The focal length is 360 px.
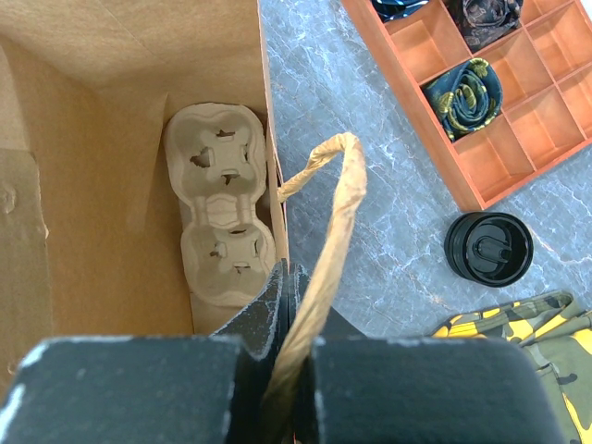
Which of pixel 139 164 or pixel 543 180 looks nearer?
pixel 139 164

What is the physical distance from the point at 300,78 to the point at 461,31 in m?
0.207

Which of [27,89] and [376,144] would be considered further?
[376,144]

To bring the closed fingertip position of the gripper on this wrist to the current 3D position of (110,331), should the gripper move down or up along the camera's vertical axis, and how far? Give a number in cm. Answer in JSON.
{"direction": "down", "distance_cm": 4.6}

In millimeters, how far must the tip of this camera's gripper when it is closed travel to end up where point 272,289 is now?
36

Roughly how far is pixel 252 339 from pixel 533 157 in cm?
55.7

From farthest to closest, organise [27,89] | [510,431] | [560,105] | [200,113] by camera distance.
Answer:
[560,105]
[200,113]
[27,89]
[510,431]

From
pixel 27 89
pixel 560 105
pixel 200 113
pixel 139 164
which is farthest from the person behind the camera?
pixel 560 105

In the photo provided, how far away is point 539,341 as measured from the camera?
0.469 metres

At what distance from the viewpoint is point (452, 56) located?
1.555 ft

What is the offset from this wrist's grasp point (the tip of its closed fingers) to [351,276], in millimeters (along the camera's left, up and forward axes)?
(-75, -48, 320)

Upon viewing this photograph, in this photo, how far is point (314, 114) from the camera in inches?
18.55

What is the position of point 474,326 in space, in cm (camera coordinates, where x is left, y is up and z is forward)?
(-23.8, -13.8, 47.6)

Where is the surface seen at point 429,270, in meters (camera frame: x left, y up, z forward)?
(-0.181, -0.064, 0.482)

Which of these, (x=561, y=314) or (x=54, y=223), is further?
(x=561, y=314)

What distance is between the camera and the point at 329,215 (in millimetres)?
468

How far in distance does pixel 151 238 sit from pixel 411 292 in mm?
340

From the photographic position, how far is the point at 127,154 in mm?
252

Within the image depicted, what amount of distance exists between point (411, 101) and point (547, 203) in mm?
248

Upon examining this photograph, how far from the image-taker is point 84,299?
0.203m

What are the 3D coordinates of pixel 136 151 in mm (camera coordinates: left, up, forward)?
(115, 52, 262)

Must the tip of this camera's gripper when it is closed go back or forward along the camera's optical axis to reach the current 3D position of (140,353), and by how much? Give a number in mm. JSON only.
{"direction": "back", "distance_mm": 115}

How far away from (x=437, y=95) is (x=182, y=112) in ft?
1.030

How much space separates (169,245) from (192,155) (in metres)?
0.080

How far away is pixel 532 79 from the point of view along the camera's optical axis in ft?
1.577

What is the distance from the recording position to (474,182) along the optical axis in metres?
0.490

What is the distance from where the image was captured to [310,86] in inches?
18.57
